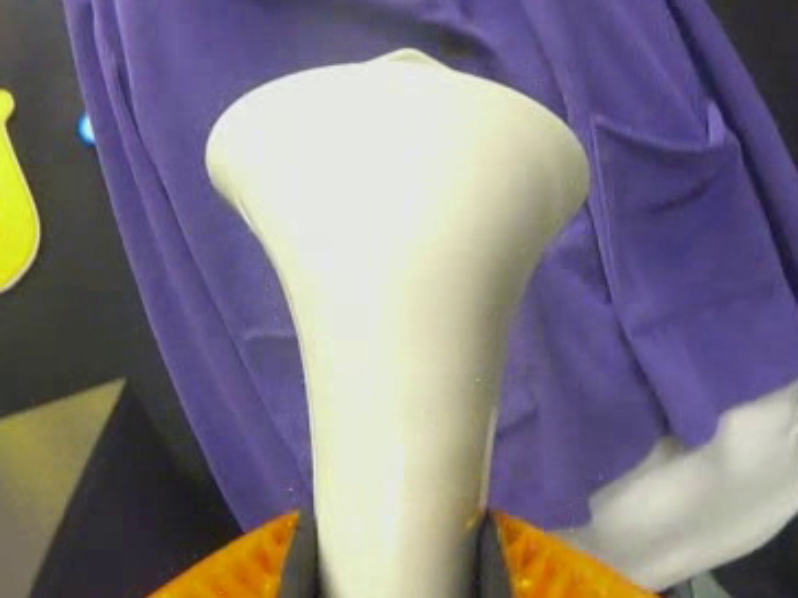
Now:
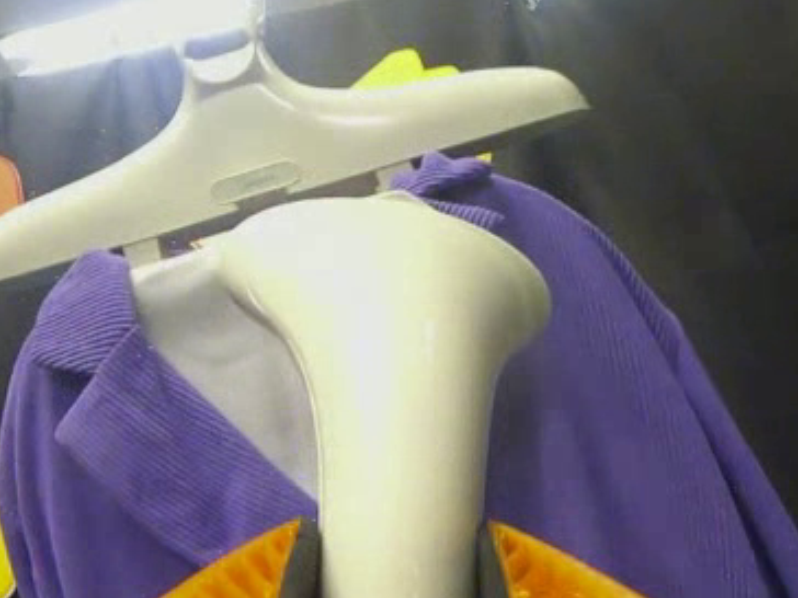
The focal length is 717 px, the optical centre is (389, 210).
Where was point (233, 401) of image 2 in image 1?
out of view
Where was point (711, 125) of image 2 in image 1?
out of view
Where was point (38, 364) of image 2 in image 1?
out of view
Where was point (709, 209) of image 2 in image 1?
out of view
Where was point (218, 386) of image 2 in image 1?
out of view
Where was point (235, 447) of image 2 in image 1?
out of view
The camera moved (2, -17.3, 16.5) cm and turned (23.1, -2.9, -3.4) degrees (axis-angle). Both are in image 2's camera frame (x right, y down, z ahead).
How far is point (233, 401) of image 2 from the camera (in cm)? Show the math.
Match in image 1: out of view, so can't triangulate
Estimated depth ≈ 31.4 cm
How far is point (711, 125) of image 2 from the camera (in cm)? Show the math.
Match in image 1: out of view, so can't triangulate
Estimated depth ≈ 90.8 cm
